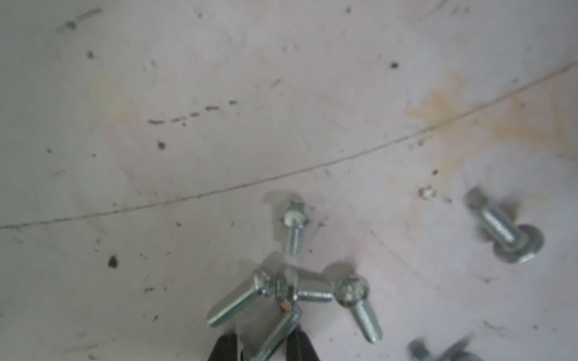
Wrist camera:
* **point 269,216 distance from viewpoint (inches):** 3.1
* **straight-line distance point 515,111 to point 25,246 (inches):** 5.0
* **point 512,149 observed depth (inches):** 3.2
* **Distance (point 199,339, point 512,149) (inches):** 3.9
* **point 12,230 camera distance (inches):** 2.9
